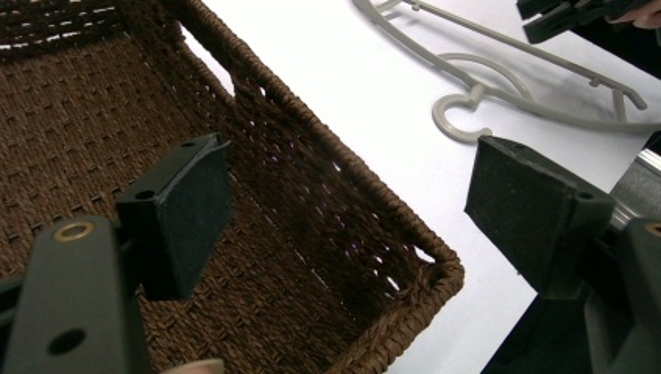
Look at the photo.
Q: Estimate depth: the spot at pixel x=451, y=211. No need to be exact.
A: 28cm
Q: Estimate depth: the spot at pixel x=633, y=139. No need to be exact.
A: 38cm
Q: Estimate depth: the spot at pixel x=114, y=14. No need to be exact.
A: 32cm
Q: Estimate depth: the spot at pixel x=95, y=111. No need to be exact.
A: 27cm
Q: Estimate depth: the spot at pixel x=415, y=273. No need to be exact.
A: 13cm
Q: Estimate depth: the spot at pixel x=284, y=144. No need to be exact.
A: 18cm
